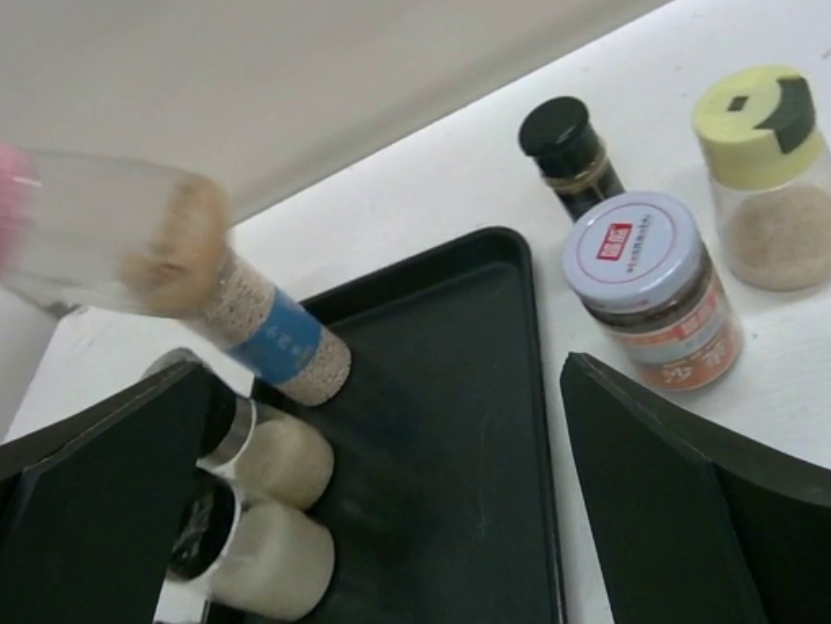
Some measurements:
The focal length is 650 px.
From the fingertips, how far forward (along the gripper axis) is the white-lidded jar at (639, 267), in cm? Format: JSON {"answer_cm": 10.5}
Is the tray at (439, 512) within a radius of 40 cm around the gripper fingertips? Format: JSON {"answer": true}
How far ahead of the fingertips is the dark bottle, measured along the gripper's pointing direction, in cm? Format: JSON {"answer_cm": 20.0}
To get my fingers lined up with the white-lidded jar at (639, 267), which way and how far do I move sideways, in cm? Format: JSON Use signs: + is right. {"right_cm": 10.8}
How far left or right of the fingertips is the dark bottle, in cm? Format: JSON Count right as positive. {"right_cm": 8.9}
